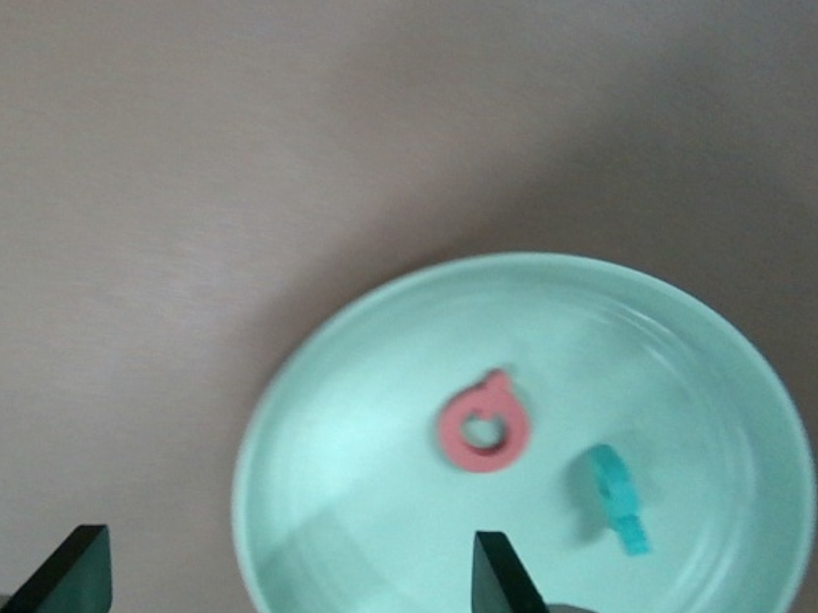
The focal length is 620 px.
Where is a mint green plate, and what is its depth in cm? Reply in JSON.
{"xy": [356, 520], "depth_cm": 24.6}
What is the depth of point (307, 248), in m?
0.23
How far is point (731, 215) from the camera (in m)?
0.21
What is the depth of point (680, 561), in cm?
23.3
